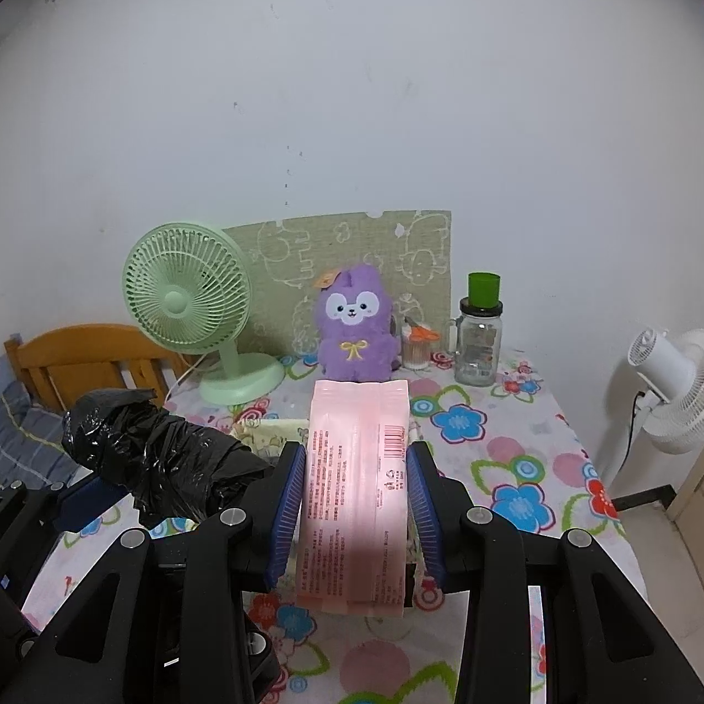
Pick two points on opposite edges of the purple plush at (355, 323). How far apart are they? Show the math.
Actual size ≈ 12.4 cm
Edge pixels: (318, 326), (389, 321)
Apparent size = √((389 − 318)² + (326 − 321)²) = 71 px
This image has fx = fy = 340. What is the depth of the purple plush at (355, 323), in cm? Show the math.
Depth = focal length × actual size / apparent size = 340 × 12.4 / 71 = 59.4 cm
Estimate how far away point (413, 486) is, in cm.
10.3
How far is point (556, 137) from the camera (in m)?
0.453
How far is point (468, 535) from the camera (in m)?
0.072
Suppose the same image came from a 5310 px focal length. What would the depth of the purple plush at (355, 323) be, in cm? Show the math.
Depth = focal length × actual size / apparent size = 5310 × 12.4 / 71 = 927.4 cm
